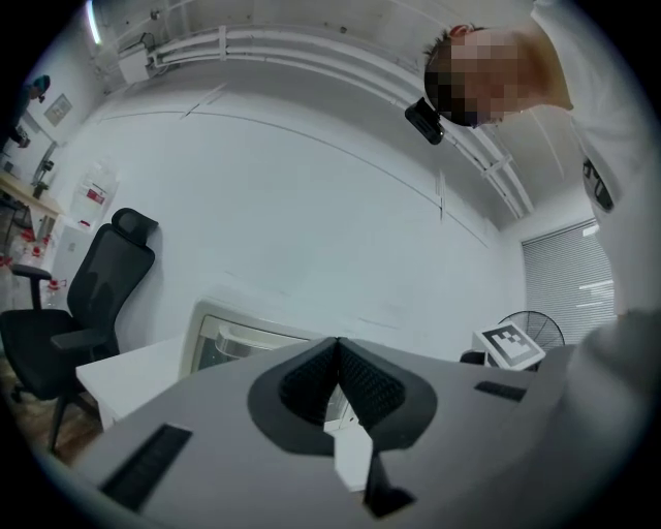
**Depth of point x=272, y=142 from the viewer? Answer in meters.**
0.876 m

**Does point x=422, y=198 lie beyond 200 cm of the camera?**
No

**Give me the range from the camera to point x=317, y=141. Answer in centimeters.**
97.6 cm

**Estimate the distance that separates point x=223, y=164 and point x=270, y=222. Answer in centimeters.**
53.1 cm

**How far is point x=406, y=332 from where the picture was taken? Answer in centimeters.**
85.9 cm

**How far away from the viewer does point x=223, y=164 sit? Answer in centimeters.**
75.5 cm

